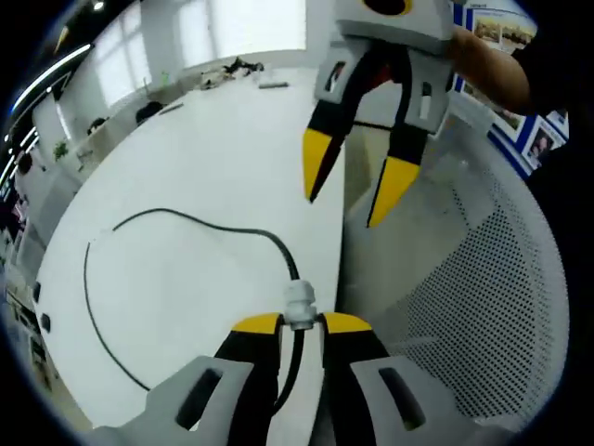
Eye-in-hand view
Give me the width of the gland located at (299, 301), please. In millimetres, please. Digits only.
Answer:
17
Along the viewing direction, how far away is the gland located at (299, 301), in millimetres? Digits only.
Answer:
110
